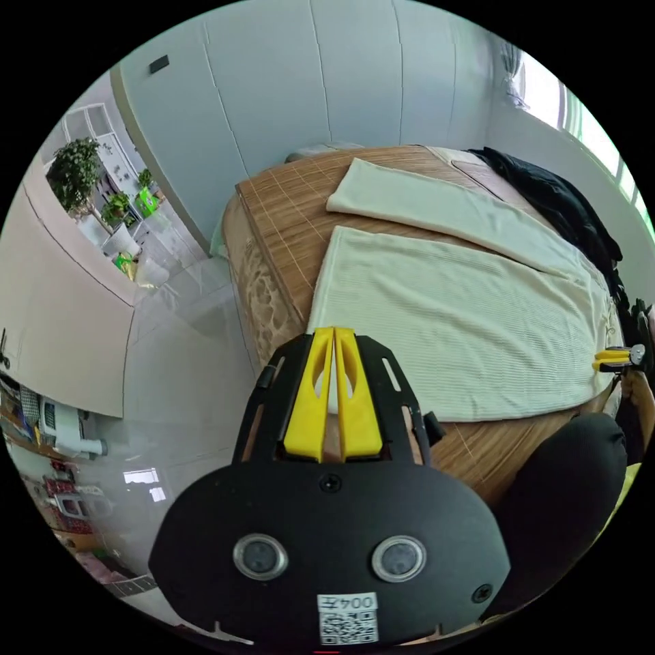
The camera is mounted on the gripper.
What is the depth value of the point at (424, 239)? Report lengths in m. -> 0.297 meters
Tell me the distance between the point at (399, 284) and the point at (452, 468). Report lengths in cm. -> 26.3 centimeters
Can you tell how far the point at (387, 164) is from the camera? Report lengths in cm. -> 43.7 centimeters
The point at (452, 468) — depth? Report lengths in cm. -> 17.6 centimeters
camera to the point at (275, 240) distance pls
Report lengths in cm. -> 32.8 centimeters
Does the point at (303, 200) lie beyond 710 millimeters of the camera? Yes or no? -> no
